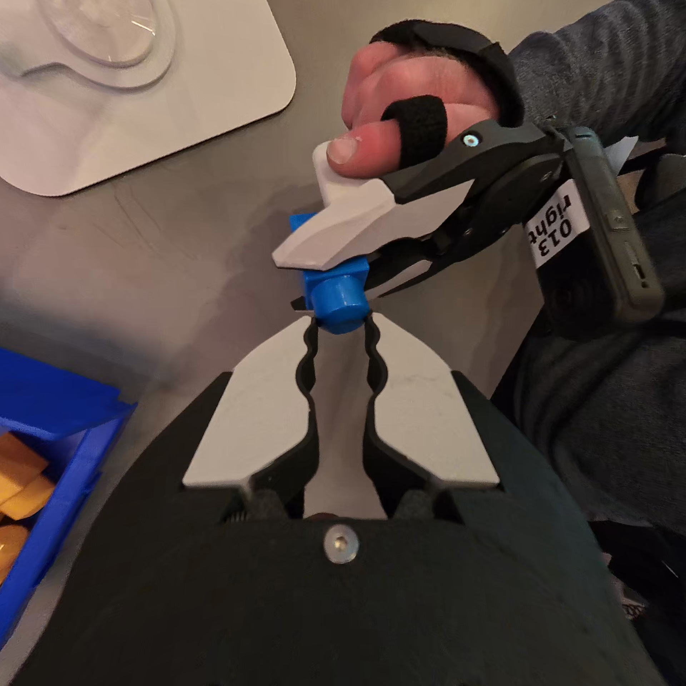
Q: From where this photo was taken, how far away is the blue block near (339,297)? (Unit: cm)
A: Around 12.9 cm.
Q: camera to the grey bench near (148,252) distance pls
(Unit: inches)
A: Around 9.0 in.
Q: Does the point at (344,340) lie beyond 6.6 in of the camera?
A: Yes.
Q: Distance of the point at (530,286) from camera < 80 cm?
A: Yes.
